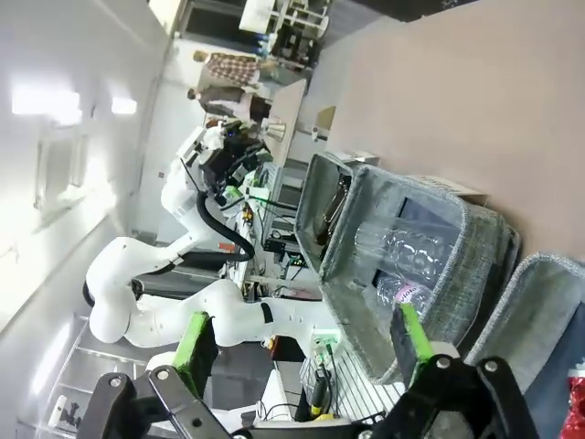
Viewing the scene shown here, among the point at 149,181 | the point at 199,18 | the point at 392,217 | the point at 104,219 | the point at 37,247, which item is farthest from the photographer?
the point at 149,181

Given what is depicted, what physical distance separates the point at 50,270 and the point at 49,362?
38.27 inches

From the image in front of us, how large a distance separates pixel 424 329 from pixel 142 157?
552.9cm

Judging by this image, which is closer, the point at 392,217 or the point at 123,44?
the point at 392,217

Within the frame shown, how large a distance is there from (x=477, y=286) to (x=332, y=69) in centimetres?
402.6

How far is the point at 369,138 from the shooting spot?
2.313 feet

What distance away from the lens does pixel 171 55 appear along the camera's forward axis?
464.9cm

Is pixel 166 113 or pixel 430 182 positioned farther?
pixel 166 113

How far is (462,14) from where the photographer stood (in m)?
0.422

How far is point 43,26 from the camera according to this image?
155.4cm

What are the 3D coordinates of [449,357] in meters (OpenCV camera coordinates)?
(0.053, 0.044, 0.098)

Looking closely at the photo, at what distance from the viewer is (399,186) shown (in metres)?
0.529

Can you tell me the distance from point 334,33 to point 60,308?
15.482ft

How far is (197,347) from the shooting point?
11.3cm

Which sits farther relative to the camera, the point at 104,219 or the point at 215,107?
the point at 215,107

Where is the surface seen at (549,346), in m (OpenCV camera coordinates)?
(0.237, 0.110, 0.225)

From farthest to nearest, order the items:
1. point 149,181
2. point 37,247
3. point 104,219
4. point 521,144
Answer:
point 149,181 → point 104,219 → point 37,247 → point 521,144

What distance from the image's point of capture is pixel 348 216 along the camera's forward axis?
55.5 centimetres

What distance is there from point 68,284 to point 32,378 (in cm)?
111.3

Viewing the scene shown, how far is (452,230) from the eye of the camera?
40.5cm

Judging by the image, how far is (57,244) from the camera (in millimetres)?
2628

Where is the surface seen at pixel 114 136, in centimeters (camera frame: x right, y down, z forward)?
(-224.4, -113.1, 365.1)

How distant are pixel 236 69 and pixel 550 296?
4.944m
